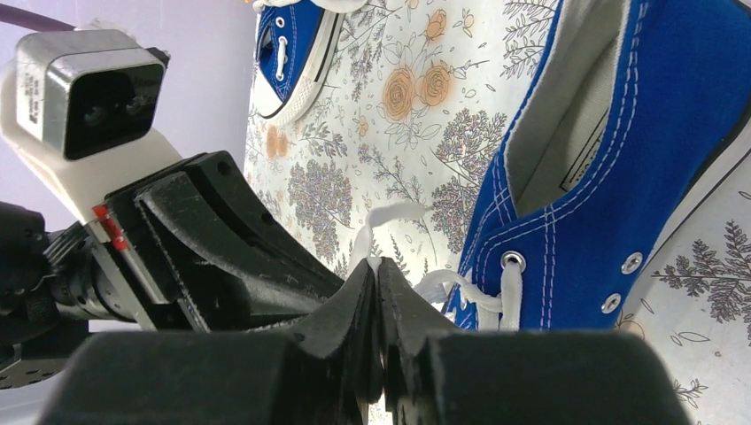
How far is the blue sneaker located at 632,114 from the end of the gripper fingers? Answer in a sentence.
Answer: The blue sneaker located at 632,114 sits 9.6 centimeters from the gripper's fingertips.
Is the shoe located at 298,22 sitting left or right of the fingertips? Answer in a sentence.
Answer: To reach the shoe located at 298,22, the hand has to go left.
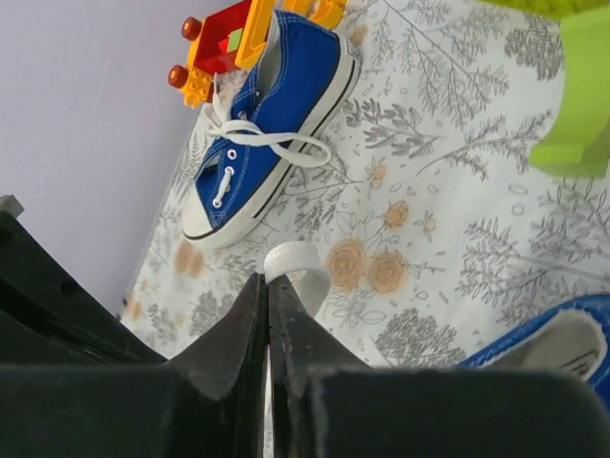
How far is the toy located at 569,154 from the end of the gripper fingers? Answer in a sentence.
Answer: The toy located at 569,154 sits 15.8 centimeters from the gripper's fingertips.
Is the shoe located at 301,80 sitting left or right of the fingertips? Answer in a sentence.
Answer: To reach the shoe located at 301,80, the hand has to go right.
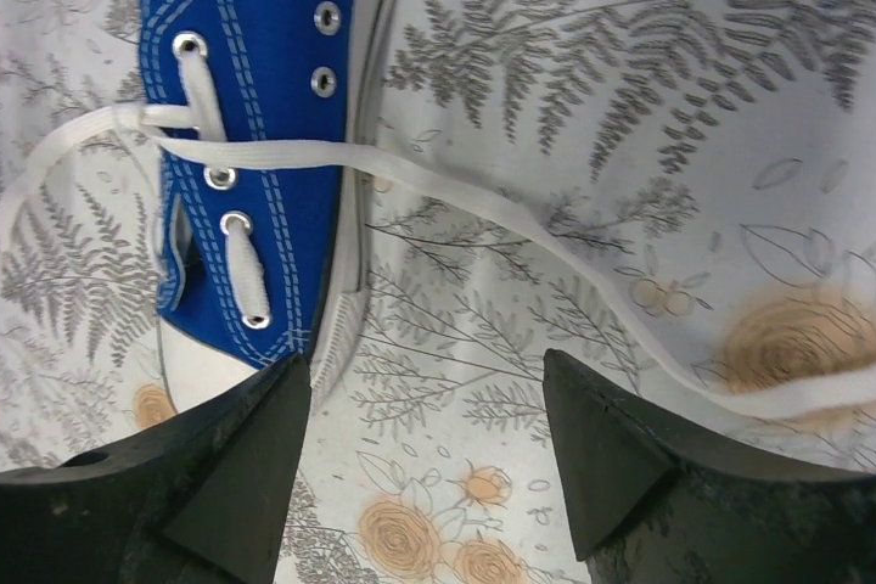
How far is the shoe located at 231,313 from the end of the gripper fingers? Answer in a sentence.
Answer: The shoe located at 231,313 sits 7.5 centimeters from the gripper's fingertips.
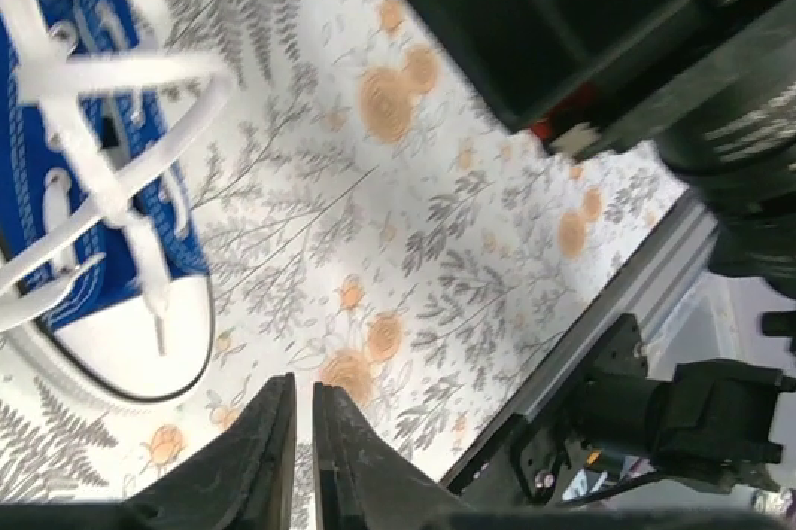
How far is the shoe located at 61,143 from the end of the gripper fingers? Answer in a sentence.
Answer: The shoe located at 61,143 sits 12.9 centimeters from the gripper's fingertips.
